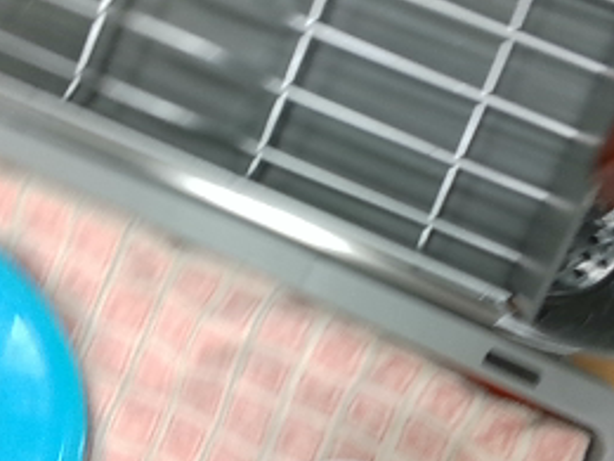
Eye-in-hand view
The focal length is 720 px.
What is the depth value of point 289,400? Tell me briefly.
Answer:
Maybe 11.3 inches.
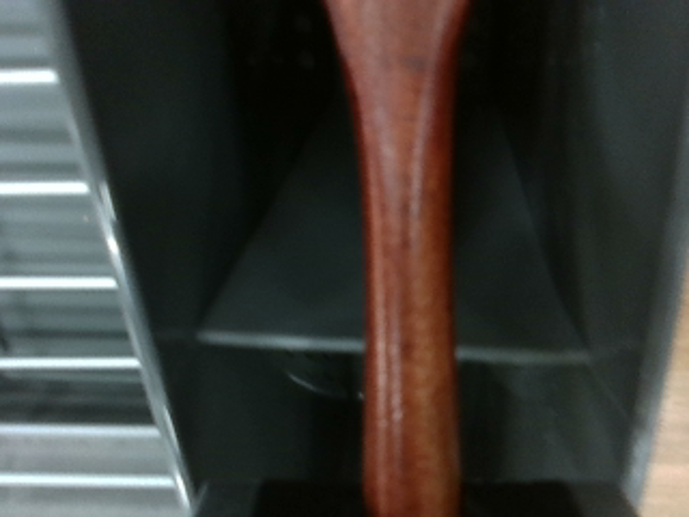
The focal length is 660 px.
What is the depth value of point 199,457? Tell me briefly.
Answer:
Maybe 3.4 inches.
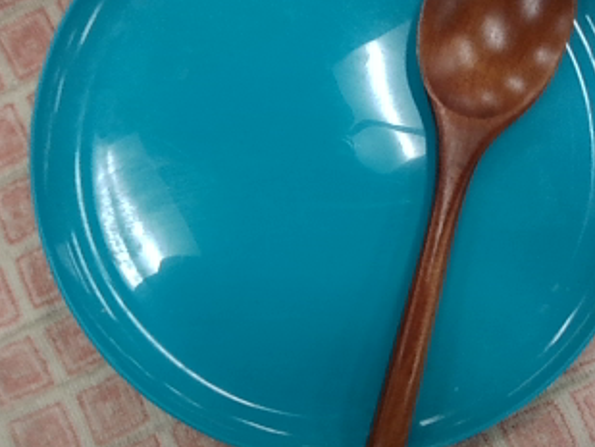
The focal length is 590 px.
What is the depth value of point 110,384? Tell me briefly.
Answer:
Maybe 7.1 inches.
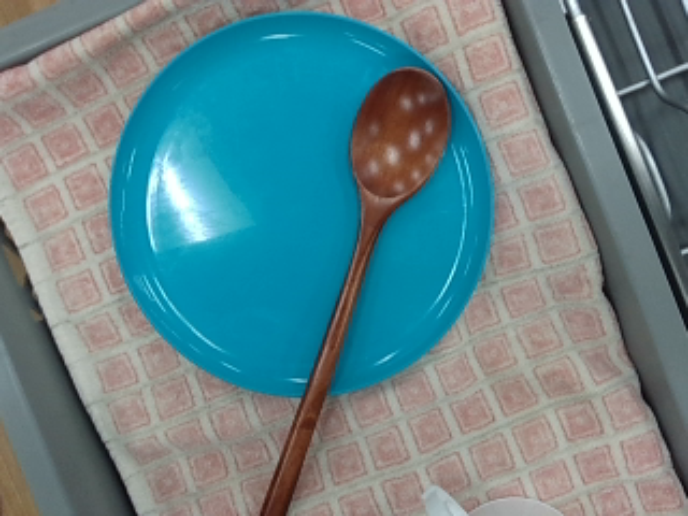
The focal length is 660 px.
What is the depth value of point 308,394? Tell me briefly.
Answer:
Maybe 11.9 inches.
